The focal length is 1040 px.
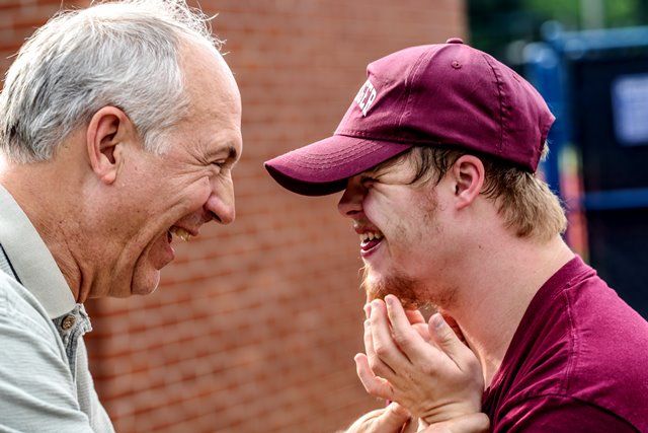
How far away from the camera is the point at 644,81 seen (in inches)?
297

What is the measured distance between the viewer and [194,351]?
5410 millimetres

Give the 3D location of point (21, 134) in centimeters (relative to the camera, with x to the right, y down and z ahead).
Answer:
(-71, -19, 244)

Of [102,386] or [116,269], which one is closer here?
[116,269]

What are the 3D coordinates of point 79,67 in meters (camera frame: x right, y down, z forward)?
(-0.57, -0.35, 2.42)

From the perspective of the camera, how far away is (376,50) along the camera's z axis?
7238 mm

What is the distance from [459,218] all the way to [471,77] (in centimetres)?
35

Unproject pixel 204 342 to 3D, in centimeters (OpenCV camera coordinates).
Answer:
(-63, 66, 547)

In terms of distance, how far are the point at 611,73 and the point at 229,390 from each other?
152 inches

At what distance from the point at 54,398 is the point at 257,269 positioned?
381 centimetres

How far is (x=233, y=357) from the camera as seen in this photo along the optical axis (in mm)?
5699

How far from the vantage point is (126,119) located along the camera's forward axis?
2.44 metres

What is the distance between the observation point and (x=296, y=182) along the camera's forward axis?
272 cm

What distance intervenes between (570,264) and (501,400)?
1.22ft

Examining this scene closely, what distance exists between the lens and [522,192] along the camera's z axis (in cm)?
262

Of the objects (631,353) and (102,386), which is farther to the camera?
(102,386)

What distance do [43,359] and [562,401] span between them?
109cm

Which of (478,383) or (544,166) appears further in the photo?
(544,166)

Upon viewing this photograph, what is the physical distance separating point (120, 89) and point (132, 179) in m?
0.22

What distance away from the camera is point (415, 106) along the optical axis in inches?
101

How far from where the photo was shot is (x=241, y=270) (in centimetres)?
574

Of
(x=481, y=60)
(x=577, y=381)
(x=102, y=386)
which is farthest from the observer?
(x=102, y=386)

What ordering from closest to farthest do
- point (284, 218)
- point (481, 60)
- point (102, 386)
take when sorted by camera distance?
point (481, 60), point (102, 386), point (284, 218)
